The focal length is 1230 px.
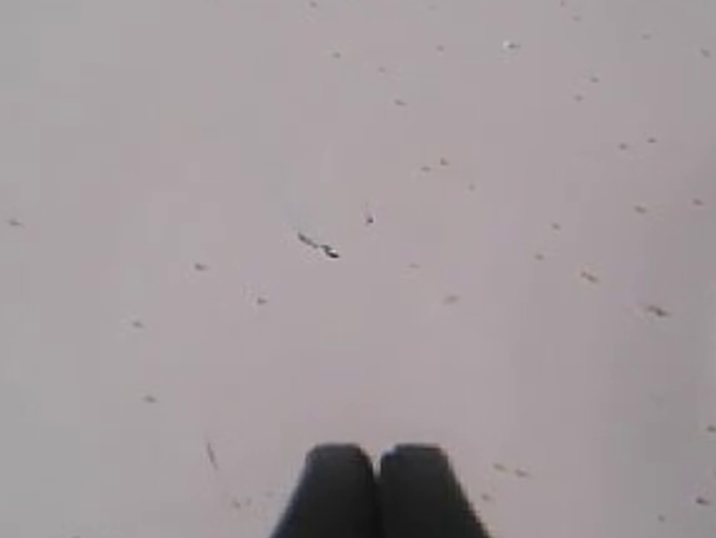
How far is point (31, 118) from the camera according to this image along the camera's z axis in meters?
0.366

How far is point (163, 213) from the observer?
0.336 metres

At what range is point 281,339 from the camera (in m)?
0.305

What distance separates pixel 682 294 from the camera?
31.2cm

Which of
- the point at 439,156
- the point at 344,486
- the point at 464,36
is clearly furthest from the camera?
the point at 464,36

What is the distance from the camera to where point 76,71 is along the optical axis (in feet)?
1.252

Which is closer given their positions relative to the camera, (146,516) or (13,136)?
(146,516)

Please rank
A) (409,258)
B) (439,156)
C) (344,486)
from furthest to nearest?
1. (439,156)
2. (409,258)
3. (344,486)

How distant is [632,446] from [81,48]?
216mm

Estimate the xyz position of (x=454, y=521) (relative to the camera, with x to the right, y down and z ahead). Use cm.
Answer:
(0.8, 2.0, 10.1)

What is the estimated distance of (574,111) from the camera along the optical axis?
363 mm

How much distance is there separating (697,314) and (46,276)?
16.6 cm

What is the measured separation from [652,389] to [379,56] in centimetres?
14.7

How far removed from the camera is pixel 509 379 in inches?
11.60

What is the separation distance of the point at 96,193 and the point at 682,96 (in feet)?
0.572

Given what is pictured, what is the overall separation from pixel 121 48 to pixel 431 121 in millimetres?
105

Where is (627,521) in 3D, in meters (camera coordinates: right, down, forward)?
(0.058, 0.054, 0.267)

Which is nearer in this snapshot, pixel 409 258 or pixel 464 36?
pixel 409 258

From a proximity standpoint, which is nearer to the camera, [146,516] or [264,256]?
[146,516]

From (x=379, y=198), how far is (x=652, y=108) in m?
0.089

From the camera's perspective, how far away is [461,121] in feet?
1.186

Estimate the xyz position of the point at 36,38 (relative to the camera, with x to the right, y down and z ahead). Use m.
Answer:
(-0.104, -0.074, 0.395)

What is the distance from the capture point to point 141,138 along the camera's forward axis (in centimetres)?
35.9
